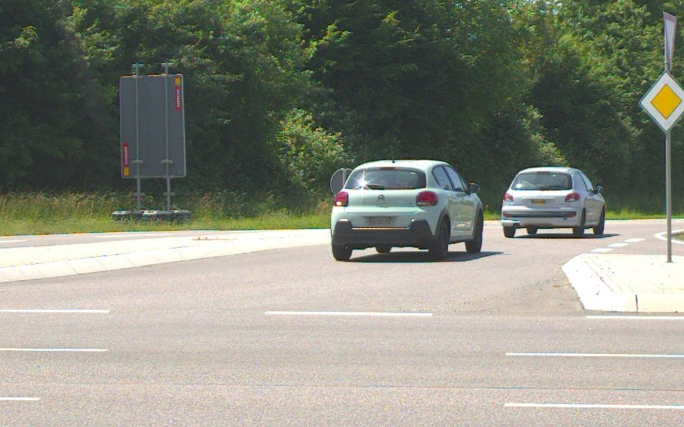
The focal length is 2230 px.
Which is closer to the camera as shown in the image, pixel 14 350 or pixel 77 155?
pixel 14 350

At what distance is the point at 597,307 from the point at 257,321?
414cm

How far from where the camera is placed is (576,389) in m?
15.4

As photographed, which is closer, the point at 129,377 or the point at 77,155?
the point at 129,377

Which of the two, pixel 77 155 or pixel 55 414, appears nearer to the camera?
pixel 55 414

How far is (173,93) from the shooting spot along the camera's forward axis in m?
60.3

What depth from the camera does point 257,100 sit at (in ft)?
243

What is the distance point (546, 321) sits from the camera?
20.9 m

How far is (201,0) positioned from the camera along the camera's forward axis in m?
69.4

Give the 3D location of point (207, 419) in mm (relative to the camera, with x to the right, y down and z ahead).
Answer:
(-825, 1252, 13674)

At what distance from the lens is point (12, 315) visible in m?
21.3

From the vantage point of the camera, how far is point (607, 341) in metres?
19.0

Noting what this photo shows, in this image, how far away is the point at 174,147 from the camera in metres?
60.4

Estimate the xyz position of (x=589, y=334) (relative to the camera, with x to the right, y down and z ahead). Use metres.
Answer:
(2.19, 1.06, 19.69)

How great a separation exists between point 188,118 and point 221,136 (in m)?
12.5

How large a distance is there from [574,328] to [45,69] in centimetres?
4712

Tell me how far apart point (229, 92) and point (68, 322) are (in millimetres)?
48845

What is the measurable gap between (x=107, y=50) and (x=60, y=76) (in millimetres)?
1707

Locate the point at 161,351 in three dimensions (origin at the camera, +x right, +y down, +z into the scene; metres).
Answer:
(-1.46, 1.10, 18.05)

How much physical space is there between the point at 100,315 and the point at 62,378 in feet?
16.7

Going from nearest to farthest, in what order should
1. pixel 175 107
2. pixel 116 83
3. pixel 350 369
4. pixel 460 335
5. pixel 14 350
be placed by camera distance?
1. pixel 350 369
2. pixel 14 350
3. pixel 460 335
4. pixel 175 107
5. pixel 116 83

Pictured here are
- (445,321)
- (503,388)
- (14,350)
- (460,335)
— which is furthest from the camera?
(445,321)

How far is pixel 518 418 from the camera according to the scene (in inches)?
544
